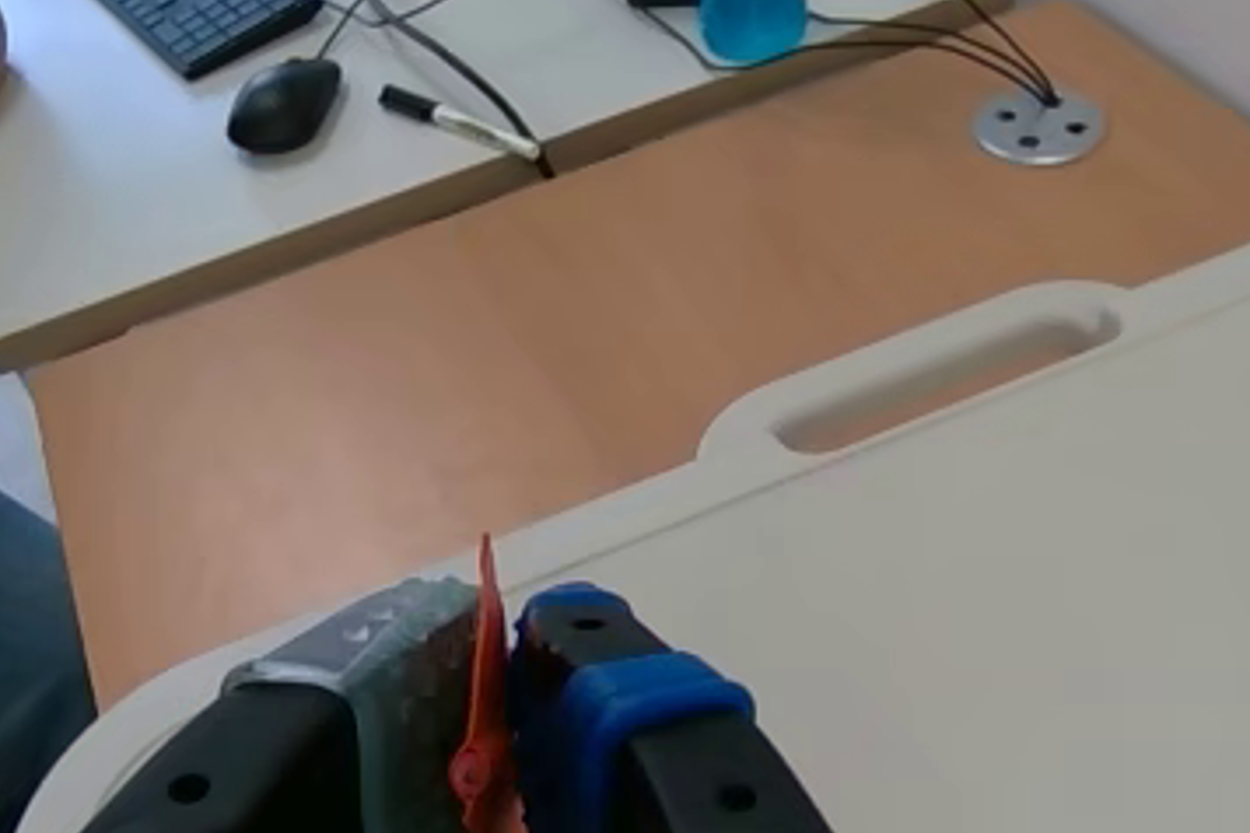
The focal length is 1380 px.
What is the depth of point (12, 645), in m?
0.933
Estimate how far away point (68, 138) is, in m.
0.917
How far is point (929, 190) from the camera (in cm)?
77.5
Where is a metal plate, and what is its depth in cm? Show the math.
Position in the image: (1024, 131)
Endpoints: (974, 124), (1104, 132)
Apparent size = √((1104 - 974)² + (132 - 124)²) = 130 px
Actual size ≈ 7.3 cm
Distance = focal length × actual size / apparent size = 1380 × 7.3 / 130 = 77.5 cm
